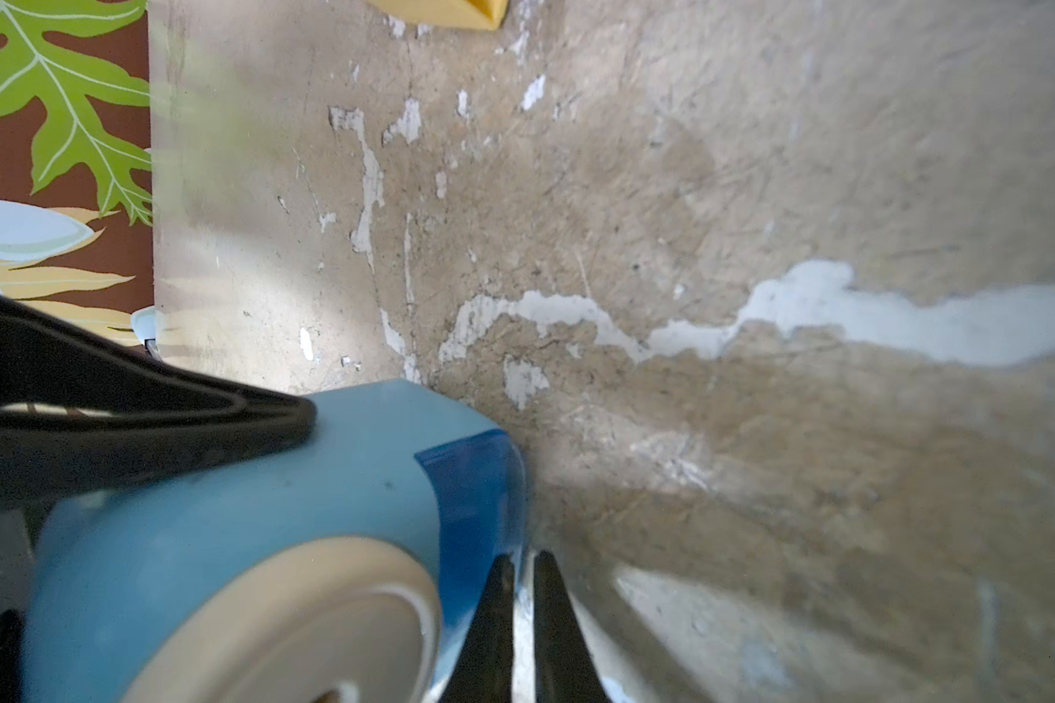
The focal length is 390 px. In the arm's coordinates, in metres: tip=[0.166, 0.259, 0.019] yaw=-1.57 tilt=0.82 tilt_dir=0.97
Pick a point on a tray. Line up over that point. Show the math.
Tray: pixel (473, 481)
Spot straight below the gripper: (520, 575)
Offset right in the picture ≈ -0.008 m
Offset up in the picture ≈ 0.022 m
Picture right, in the arm's axes = (cos(yaw), sin(yaw)) = (cos(-1.57), sin(-1.57)) = (0.001, -1.000)
Picture up, in the arm's axes = (-sin(yaw), cos(yaw)) = (1.000, 0.001)
Move = offset right × picture right + offset up × picture up = -0.008 × (0.001, -1.000) + 0.022 × (1.000, 0.001) = (0.022, 0.008) m
New position = tip + move = (0.166, 0.259) + (0.022, 0.008) = (0.188, 0.267) m
Length of the move = √(0.022² + 0.008²) = 0.023 m
Lined up to begin with (within 0.02 m)? 0.023 ≥ 0.02, so no
